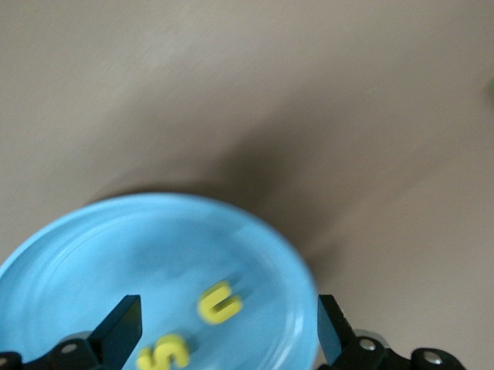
Query: How much further along its pointing direction must the tool tip go to reach the level of the blue plate @ [93, 253] (mm)? A rough figure will do.
Result: Close to 12mm.
Query: How do I reposition the tool tip sideways and up or down so it's aimed at the blue plate @ [93, 253] (mm)? A rough figure will do.
Result: The offset is 82mm left and 23mm up.
